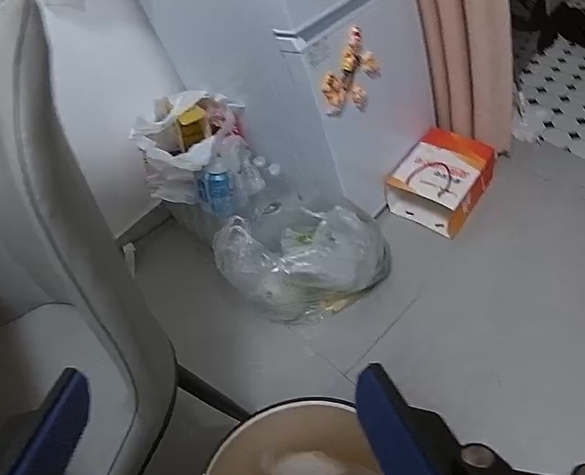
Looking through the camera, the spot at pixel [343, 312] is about 40.0 inches away.
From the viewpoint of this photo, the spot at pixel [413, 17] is 38.3 inches away.
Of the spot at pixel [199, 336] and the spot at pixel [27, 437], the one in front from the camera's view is the spot at pixel [27, 437].
